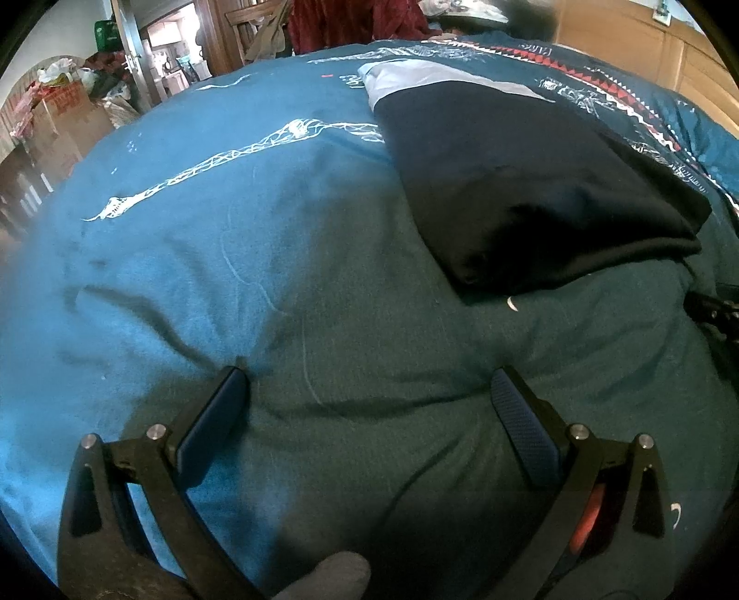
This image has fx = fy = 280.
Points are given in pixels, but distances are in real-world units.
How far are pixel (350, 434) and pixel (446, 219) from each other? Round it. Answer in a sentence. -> In the real scene, pixel (350, 434) and pixel (446, 219) are separated by 4 in, point to point.
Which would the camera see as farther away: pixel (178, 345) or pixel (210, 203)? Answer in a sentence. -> From the camera's viewpoint, the farther of pixel (178, 345) and pixel (210, 203) is pixel (210, 203).
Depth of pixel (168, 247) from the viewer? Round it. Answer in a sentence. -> Pixel (168, 247) has a depth from the camera of 6 in.
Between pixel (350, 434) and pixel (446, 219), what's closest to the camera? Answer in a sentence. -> Depth-wise, of pixel (350, 434) and pixel (446, 219), the nearer is pixel (350, 434).
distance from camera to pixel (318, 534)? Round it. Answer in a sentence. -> Seen from the camera, pixel (318, 534) lies at a depth of 3 in.
